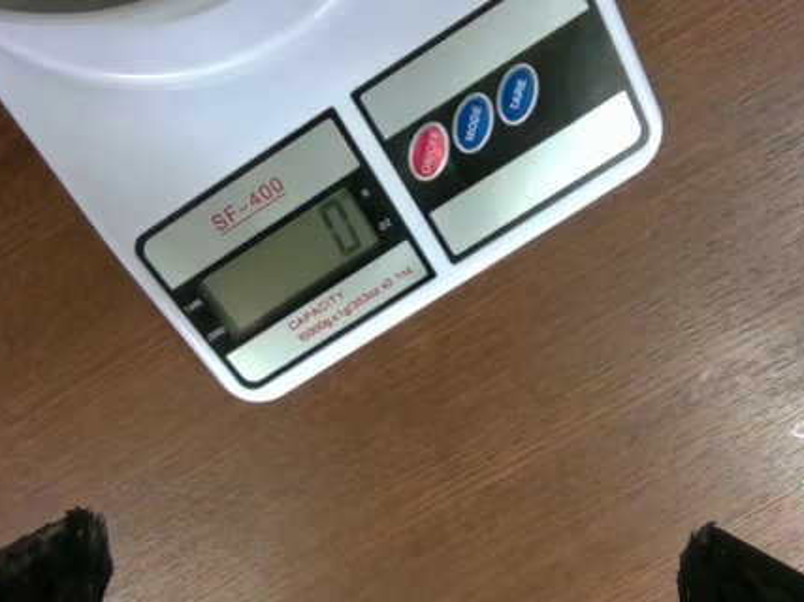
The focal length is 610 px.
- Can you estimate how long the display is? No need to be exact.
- 0.05 m
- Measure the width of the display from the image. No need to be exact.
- 0.02 m
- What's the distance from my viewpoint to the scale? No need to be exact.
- 0.17 m
